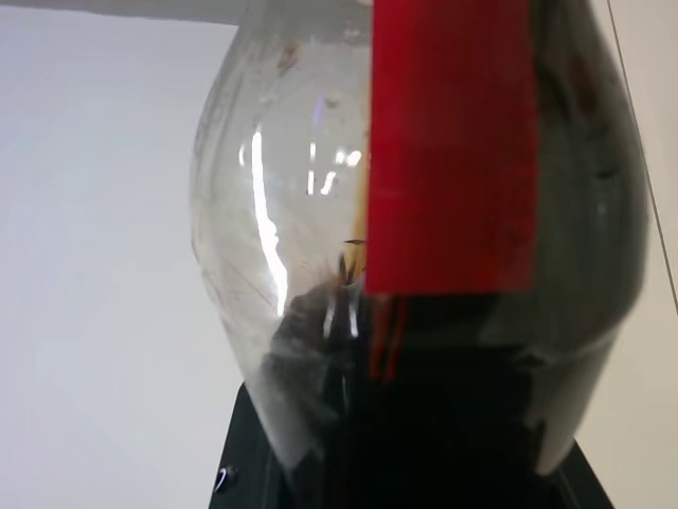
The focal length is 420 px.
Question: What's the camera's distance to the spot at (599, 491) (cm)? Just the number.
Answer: 7.2

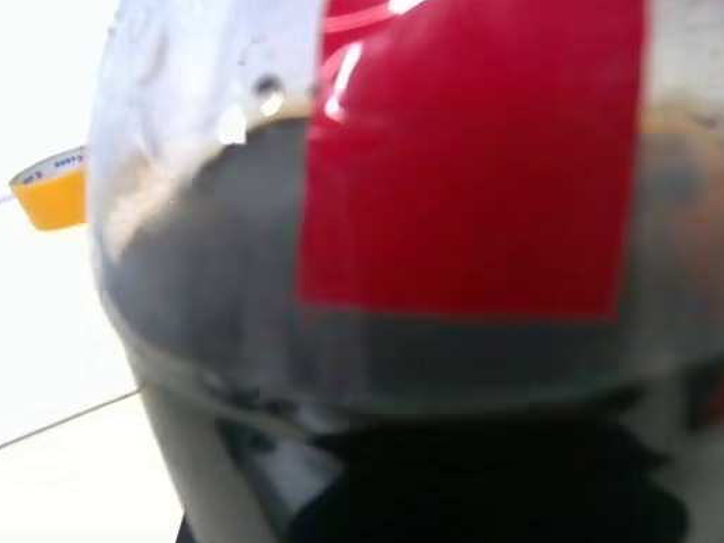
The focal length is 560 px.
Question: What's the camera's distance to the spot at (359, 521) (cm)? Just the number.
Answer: 8.5

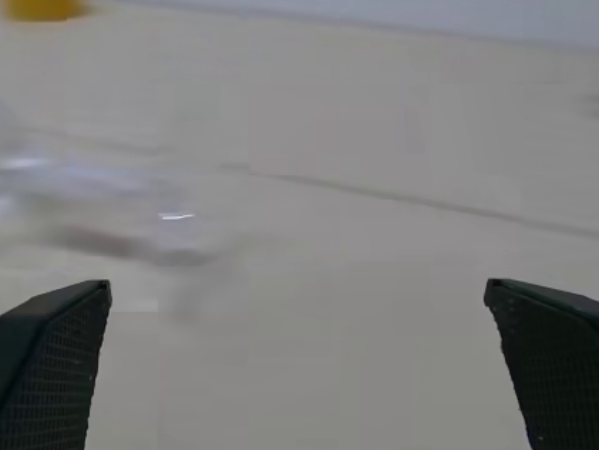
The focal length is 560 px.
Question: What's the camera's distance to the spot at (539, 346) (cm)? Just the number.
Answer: 8.8

